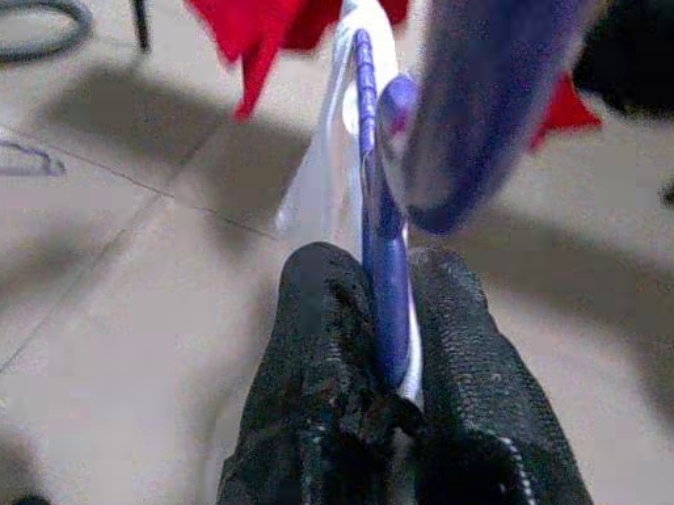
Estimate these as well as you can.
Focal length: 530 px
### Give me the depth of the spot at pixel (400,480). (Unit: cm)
6.2 cm

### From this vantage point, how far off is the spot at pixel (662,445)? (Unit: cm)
88.5 cm

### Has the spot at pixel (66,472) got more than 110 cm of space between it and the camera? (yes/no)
no

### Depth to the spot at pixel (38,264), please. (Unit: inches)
36.2 in

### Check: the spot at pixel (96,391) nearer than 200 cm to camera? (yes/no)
yes

